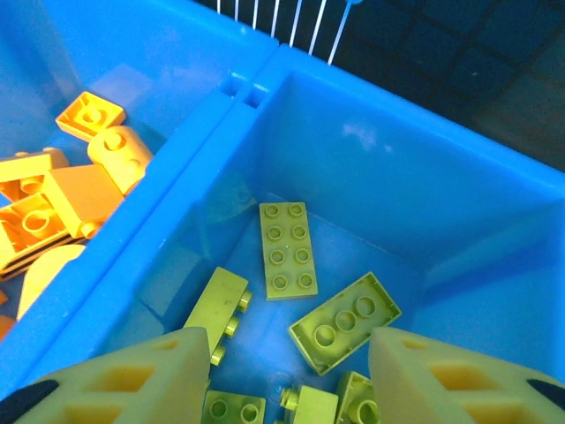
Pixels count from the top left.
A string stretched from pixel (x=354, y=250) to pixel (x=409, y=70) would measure 0.144 m.
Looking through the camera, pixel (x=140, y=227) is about 0.112 m away.
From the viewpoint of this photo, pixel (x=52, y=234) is 0.194 m away.
